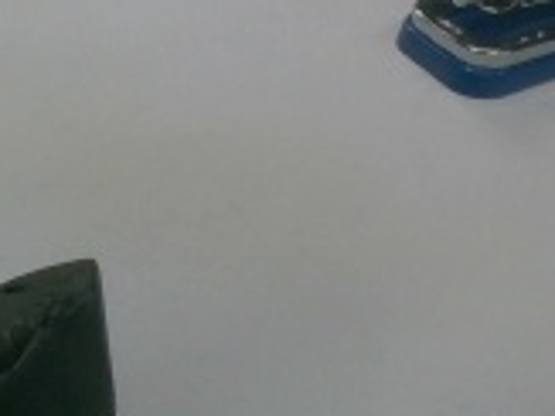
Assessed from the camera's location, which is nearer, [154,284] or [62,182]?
[154,284]

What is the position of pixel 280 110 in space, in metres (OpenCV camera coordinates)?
(0.002, -0.034, 0.263)

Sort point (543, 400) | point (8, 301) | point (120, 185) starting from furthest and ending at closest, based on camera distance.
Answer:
1. point (120, 185)
2. point (543, 400)
3. point (8, 301)

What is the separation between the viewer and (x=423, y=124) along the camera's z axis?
25.5cm

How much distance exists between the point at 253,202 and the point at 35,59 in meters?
0.12

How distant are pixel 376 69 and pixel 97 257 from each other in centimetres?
13.1

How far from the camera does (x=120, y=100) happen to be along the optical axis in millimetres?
270

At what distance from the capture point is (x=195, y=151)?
0.25 metres

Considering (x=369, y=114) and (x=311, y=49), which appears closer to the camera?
(x=369, y=114)

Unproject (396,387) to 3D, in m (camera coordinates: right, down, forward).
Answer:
(0.029, 0.043, 0.174)

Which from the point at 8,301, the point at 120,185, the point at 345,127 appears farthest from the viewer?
the point at 345,127

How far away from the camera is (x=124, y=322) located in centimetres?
19.3

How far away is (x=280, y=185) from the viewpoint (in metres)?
0.23

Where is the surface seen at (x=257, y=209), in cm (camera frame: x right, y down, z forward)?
(-0.5, 0.1, 22.4)

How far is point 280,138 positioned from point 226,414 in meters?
0.11

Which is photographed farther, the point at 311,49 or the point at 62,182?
the point at 311,49

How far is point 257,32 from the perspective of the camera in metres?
0.31

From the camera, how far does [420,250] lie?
0.21 m

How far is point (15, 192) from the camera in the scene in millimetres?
234

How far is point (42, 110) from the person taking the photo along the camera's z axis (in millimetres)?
267

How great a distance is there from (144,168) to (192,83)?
0.168 ft

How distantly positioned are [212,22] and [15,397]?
25.9 cm

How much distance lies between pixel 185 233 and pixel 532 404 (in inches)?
4.21
